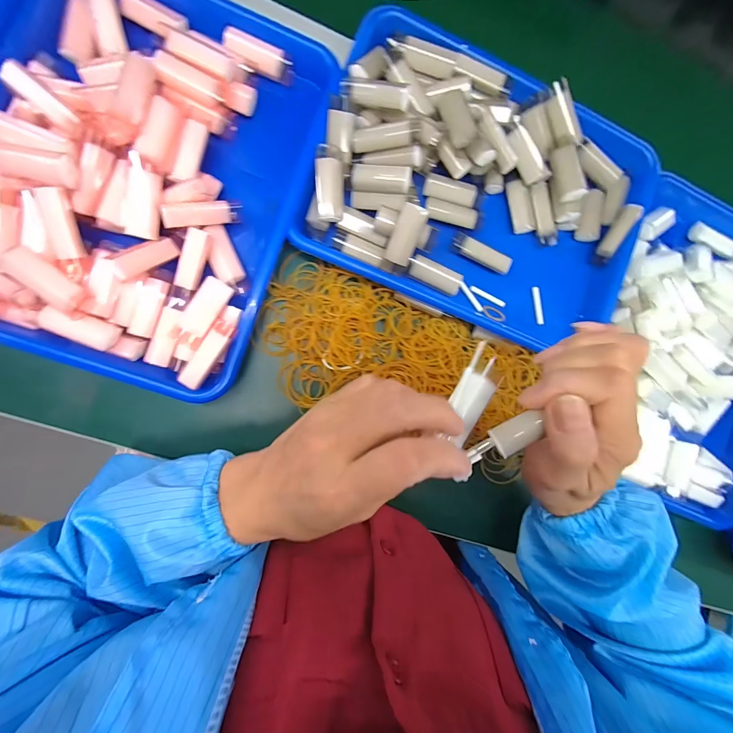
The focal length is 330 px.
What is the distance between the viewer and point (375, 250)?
0.301m

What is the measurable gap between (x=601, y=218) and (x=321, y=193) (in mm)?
287

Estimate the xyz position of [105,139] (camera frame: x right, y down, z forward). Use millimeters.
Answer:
(-199, -174, 249)

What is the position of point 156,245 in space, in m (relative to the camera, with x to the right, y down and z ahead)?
(-0.172, -0.100, 0.269)

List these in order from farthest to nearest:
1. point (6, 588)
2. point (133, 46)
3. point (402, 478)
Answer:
point (133, 46), point (6, 588), point (402, 478)

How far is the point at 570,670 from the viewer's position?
0.186 metres

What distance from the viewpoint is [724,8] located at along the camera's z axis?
1.436 ft

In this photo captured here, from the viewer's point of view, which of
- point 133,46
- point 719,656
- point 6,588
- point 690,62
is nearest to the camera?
point 6,588

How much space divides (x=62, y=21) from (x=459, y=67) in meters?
0.341

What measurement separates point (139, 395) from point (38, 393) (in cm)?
8.2

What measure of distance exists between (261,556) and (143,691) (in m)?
0.083

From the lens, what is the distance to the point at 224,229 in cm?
29.0

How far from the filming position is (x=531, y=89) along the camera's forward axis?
309 millimetres

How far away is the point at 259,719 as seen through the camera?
0.467 feet

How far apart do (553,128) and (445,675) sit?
0.447 metres

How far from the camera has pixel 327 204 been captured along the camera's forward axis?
0.947 ft

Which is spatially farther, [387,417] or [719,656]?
[719,656]

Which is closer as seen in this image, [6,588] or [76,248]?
[6,588]

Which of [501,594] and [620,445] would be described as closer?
[620,445]

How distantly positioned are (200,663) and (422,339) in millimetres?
265

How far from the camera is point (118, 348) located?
0.270 m

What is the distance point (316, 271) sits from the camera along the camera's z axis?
1.020 feet

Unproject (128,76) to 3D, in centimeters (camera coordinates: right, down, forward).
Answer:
(-18.4, -22.5, 25.1)
